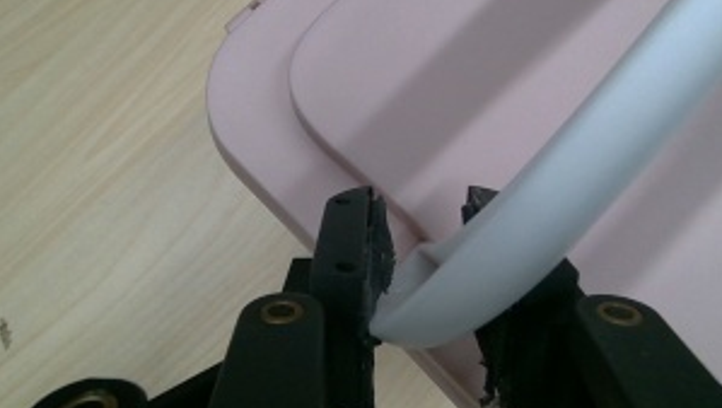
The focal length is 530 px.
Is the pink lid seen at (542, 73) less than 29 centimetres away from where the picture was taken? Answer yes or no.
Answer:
yes
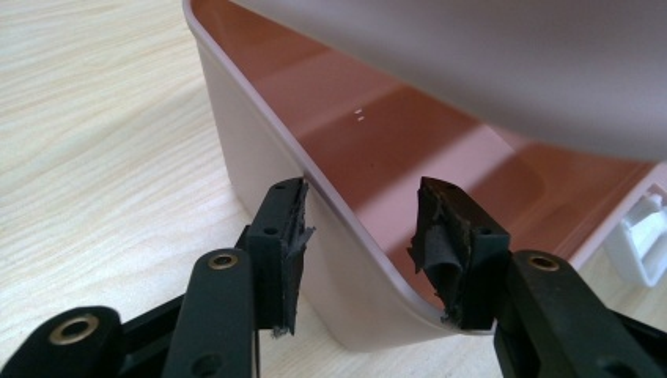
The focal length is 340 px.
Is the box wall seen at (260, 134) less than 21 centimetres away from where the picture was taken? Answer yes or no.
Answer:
yes
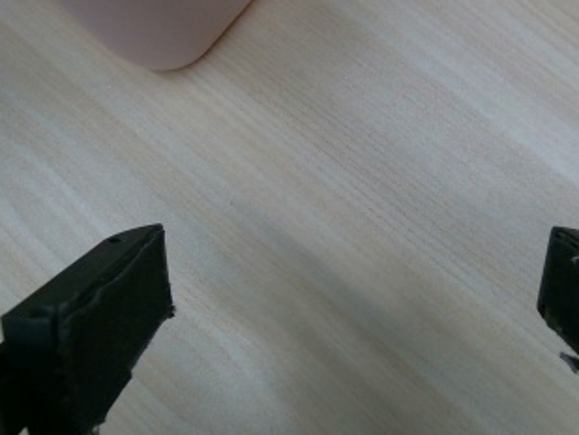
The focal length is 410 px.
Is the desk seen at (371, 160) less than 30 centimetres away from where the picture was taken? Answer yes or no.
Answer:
yes
